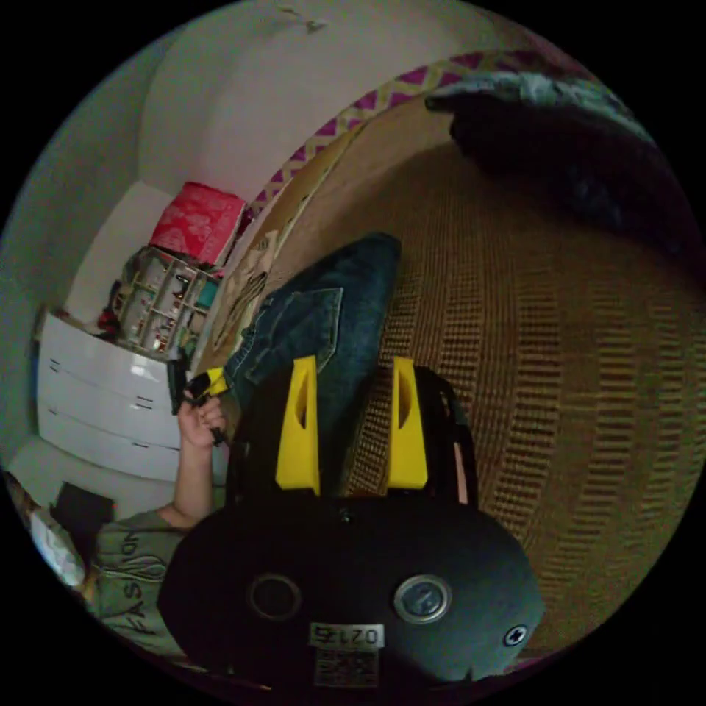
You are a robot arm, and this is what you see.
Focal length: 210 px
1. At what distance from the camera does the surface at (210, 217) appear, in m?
2.503 m, roughly.
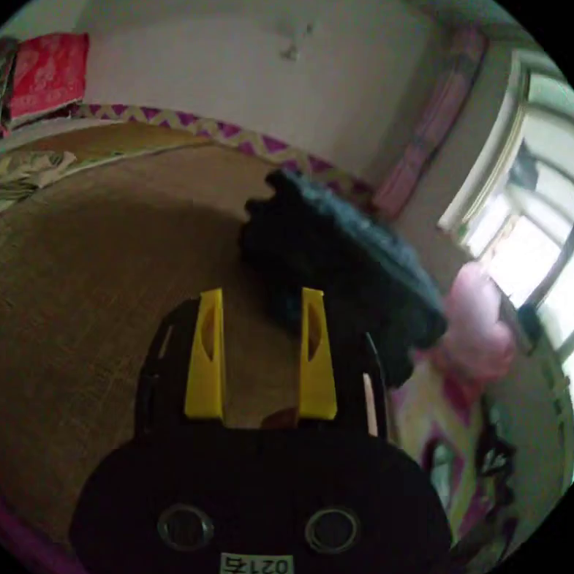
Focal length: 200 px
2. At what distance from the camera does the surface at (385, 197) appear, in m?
1.907 m, roughly.
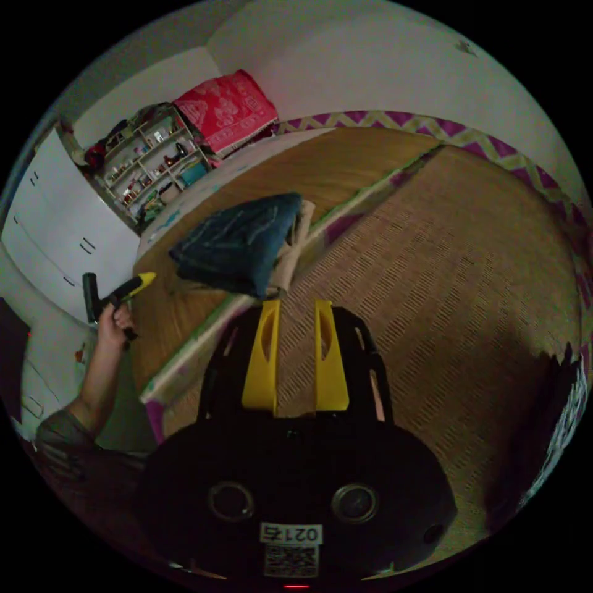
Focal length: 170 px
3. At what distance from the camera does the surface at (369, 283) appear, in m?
0.236 m, roughly.
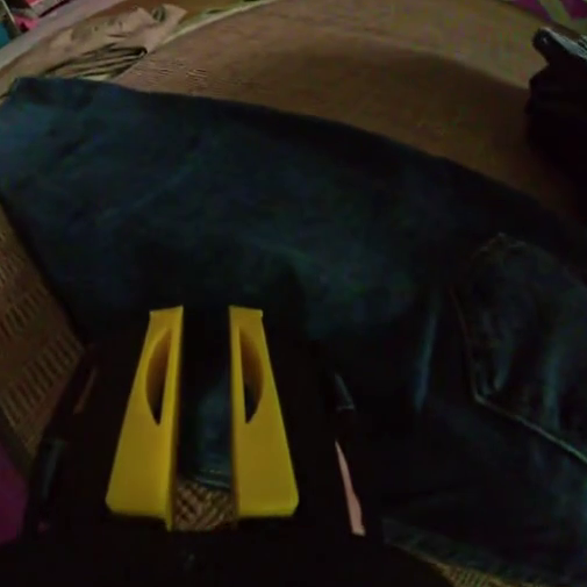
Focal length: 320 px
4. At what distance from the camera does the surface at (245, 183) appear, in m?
0.351 m, roughly.
